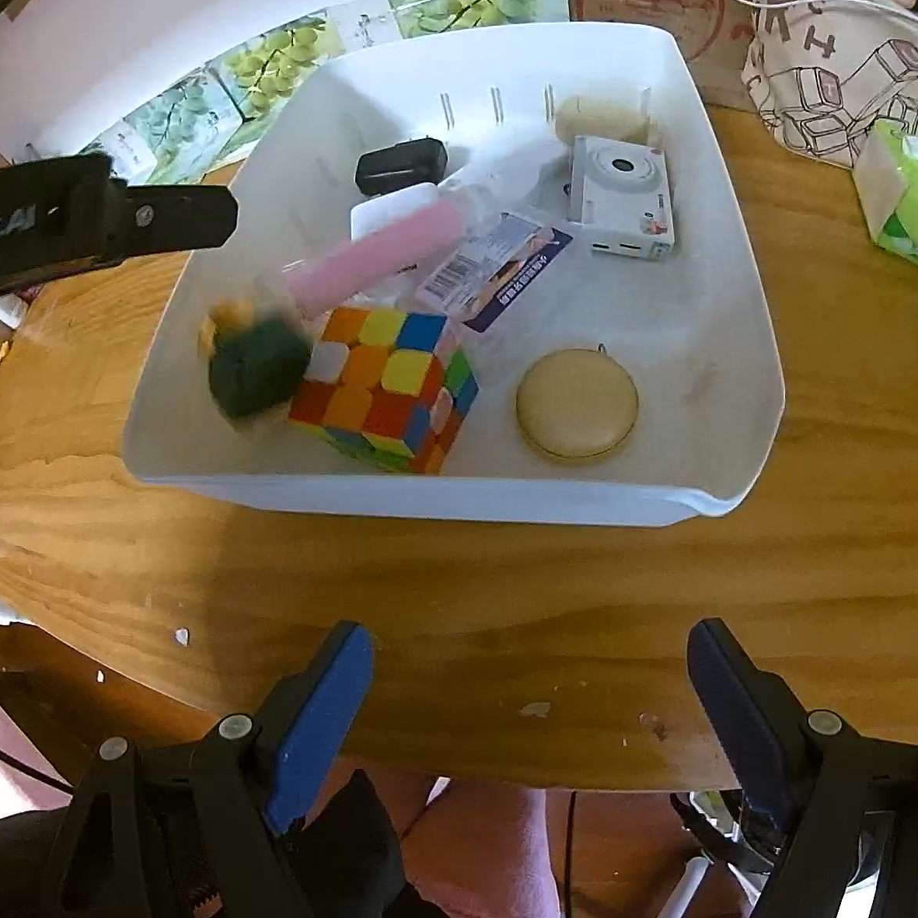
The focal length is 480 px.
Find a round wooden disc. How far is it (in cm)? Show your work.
Location: (574, 403)
Opposite edges: (515, 405), (640, 405)
Size in pixels = 640 - 515 = 125 px
Physical size ≈ 5.4 cm
Distance from the camera = focal length × physical size / size in pixels = 480 × 5.4 / 125 = 20.7 cm
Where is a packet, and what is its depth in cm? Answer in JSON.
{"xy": [501, 270], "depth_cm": 20.3}
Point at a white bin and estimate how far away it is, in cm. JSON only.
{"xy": [745, 258], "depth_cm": 13.9}
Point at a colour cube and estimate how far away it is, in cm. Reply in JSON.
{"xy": [385, 386], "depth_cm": 16.9}
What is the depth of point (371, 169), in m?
0.25
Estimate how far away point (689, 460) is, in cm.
20.5
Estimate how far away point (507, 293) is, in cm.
20.0
